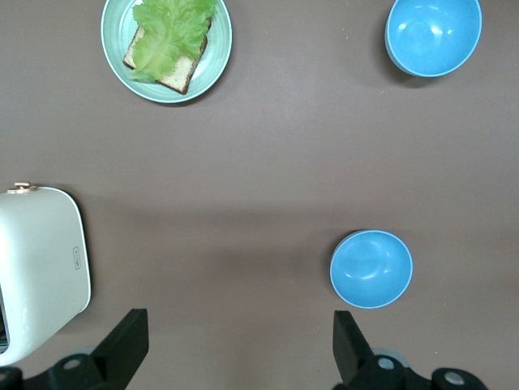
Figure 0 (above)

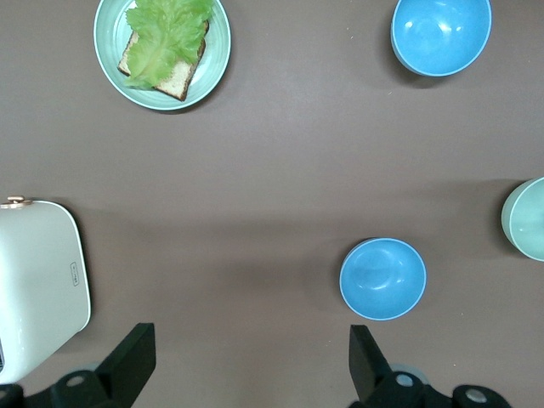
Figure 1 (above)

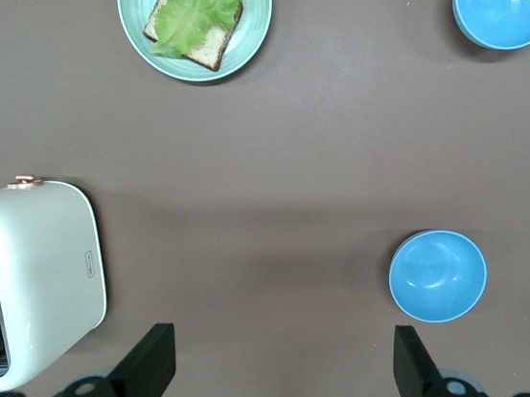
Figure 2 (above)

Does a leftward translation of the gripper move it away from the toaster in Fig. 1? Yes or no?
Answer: no
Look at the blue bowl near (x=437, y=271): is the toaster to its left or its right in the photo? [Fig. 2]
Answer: left
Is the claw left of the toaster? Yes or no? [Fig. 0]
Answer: no
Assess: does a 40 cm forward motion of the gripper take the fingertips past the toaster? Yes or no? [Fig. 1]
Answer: yes
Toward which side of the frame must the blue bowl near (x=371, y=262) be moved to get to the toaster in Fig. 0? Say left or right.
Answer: left
